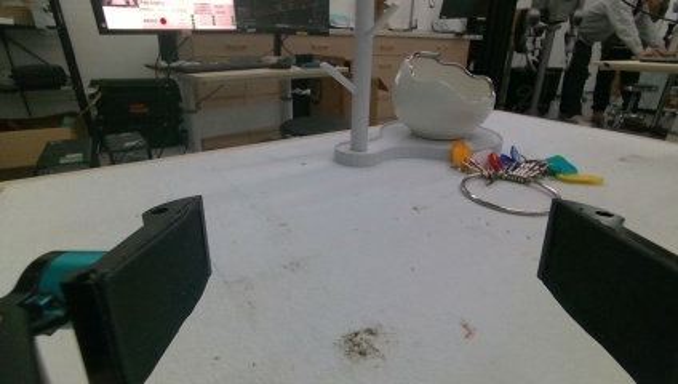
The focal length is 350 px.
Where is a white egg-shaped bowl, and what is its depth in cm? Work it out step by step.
Position in the image: (443, 96)
Opposite edges: (395, 78), (482, 121)
Span in the image = sqrt((482 - 395)^2 + (121 - 78)^2) = 97 px
True span ≈ 12.3 cm
Depth = focal length * true span / span in the image = 350 * 12.3 / 97 = 44.4 cm
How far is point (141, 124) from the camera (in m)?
2.24
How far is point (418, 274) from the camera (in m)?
0.21
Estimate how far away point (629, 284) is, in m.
0.07
